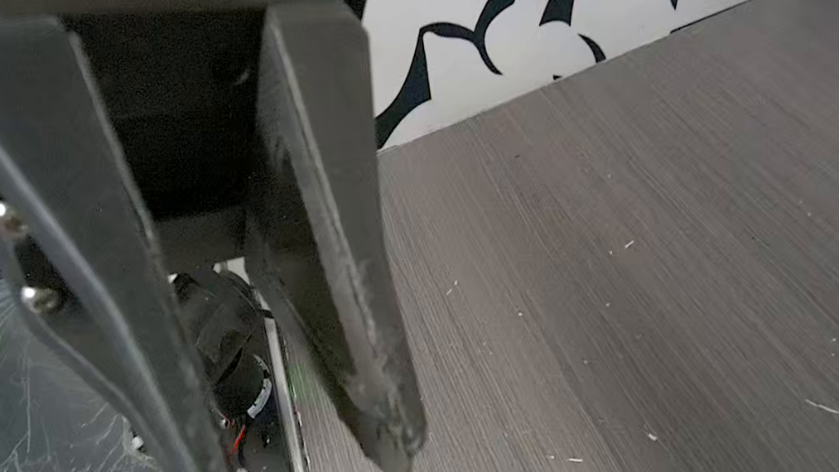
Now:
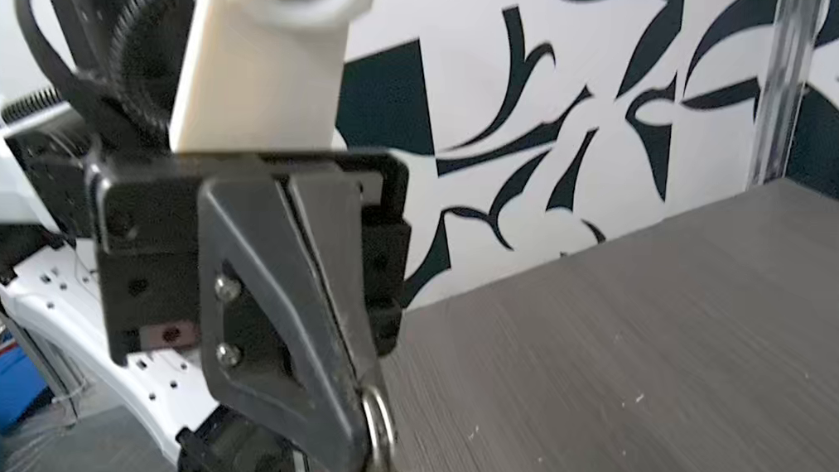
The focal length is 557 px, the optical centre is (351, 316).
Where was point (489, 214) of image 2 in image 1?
[475, 31]
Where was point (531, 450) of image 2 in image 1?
[511, 304]
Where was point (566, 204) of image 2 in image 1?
[564, 16]
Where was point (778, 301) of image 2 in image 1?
[790, 128]
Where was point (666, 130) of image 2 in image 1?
out of view
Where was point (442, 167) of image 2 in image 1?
out of view
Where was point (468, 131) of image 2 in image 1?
out of view
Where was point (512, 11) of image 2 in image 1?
out of view
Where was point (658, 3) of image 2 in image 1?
out of view
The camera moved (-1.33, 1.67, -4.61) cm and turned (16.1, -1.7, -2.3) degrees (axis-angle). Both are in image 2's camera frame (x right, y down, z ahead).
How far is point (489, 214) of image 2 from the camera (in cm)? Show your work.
Match in image 1: (475, 31)
Lens distortion: small, but non-square pixels can throw off triangulation
Estimated depth ≈ 77.4 cm
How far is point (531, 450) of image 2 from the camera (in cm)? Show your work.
Match in image 1: (511, 304)
Lens distortion: small, but non-square pixels can throw off triangulation
Estimated depth ≈ 53.0 cm
